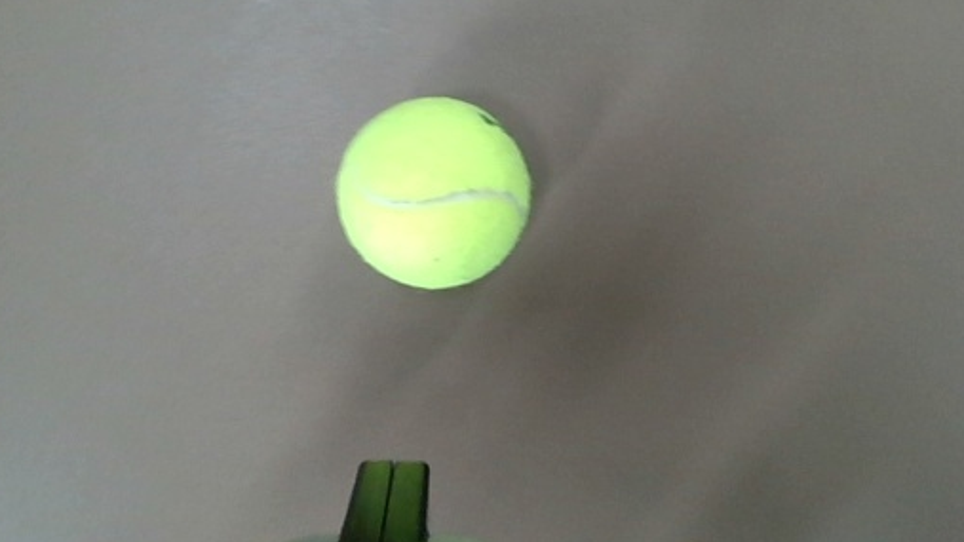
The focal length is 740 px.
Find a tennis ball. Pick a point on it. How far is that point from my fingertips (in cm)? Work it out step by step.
Where the fingertips would meet: pixel (391, 503), depth ~ 16.4 cm
Tennis ball: pixel (434, 187), depth ~ 22.4 cm
Ahead = object depth - fingertip depth = 22.4 - 16.4 = 6.0 cm
Right of the fingertips ~ 0.9 cm
Down from the fingertips ~ -7.4 cm
Distance = sqrt(ahead**2 + right**2 + down**2) = sqrt(6.0**2 + 0.9**2 + (-7.4)**2) = 9.6 cm
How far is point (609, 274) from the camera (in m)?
0.28
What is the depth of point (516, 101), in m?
0.27
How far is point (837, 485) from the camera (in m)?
0.30
